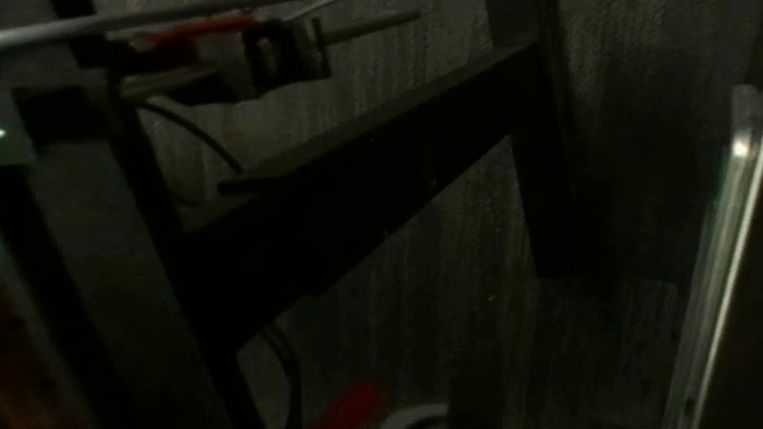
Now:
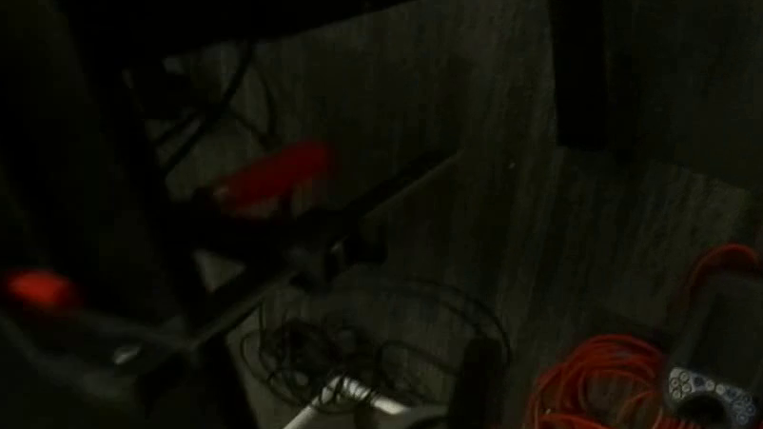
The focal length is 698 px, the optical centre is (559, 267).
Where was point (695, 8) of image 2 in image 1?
[646, 139]
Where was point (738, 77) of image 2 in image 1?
[694, 195]
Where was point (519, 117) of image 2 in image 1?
[493, 253]
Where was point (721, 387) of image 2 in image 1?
out of view
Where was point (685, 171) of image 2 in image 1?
[657, 283]
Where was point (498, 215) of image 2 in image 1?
[481, 346]
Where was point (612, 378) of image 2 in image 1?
out of view
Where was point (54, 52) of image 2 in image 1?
[207, 416]
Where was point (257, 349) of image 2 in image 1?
out of view
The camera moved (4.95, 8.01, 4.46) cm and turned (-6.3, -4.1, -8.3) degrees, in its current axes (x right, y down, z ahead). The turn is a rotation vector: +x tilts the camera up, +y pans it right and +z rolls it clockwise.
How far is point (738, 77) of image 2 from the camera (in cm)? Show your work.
Match in image 1: (694, 195)
Lens distortion: small
Corrected for the turn = (694, 195) rotated by (6.3, 4.1, 8.3) degrees = (764, 139)
Parallax in y = 139 - 77 = 62 px
Pixels from centre = 139 - 267 = -128 px
Depth = (focal length * move down - pixels from centre * move ahead) / parallax = (698 * 8.01 - (-128) * 4.46) / 62 = (5590.98 - (-570.88)) / 62 = 6161.86 / 62 = 99.4 cm
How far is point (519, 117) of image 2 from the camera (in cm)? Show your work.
Match in image 1: (493, 253)
Lens distortion: small
Corrected for the turn = (493, 253) rotated by (6.3, 4.1, 8.3) degrees = (551, 170)
Parallax in y = 170 - 117 = 53 px
Pixels from centre = 170 - 267 = -97 px
Depth = (focal length * move down - pixels from centre * move ahead) / parallax = (698 * 8.01 - (-97) * 4.46) / 53 = (5590.98 - (-432.62)) / 53 = 6023.6 / 53 = 113.7 cm
